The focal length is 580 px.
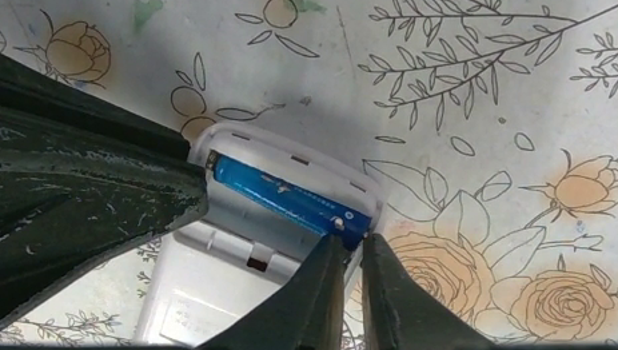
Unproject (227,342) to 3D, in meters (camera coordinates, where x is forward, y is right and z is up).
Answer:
(0.082, -0.011, -0.023)

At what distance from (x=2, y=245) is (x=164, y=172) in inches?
1.40

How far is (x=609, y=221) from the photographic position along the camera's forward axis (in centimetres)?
14.8

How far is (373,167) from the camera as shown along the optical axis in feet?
0.51

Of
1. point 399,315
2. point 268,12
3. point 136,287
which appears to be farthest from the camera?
point 136,287

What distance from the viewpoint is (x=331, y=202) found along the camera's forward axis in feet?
0.49

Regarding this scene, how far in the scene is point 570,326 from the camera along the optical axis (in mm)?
166

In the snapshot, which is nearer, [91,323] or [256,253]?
[256,253]

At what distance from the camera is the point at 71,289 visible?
200 millimetres

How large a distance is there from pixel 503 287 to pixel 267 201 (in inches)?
2.91

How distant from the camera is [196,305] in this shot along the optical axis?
0.17 meters

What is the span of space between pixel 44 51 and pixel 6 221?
0.199ft

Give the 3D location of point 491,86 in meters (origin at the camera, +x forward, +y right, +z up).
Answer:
(0.140, 0.045, 0.022)

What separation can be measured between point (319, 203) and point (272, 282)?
0.03 meters

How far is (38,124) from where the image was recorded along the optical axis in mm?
114

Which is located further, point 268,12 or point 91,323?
point 91,323

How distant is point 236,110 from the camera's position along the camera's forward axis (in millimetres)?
157

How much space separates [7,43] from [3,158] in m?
0.07

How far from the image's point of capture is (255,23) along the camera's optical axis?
0.15 meters

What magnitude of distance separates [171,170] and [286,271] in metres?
0.04

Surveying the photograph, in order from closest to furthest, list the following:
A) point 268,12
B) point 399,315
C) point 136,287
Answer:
point 399,315, point 268,12, point 136,287

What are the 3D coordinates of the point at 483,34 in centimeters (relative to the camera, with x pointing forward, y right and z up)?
(13.5, 4.2, 3.4)

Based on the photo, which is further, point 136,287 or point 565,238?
point 136,287
